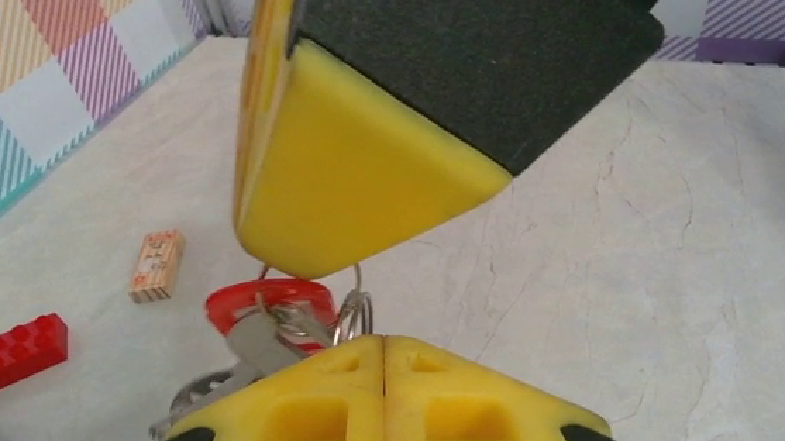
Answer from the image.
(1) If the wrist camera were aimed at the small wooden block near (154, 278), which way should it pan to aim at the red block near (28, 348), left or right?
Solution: Left.
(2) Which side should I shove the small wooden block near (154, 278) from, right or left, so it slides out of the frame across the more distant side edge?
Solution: Left.
